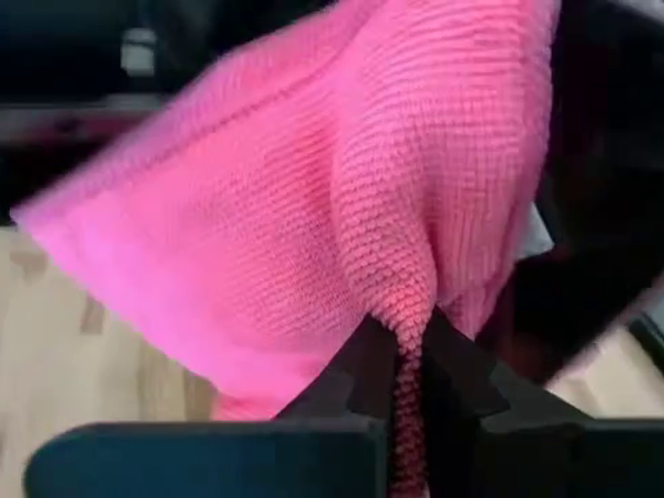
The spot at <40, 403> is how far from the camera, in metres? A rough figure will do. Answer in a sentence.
It's 0.30 m away.
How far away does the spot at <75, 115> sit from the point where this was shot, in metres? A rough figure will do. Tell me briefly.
Somewhere near 0.11 m.
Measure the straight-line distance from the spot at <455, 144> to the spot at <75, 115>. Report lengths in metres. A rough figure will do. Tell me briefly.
approx 0.09 m
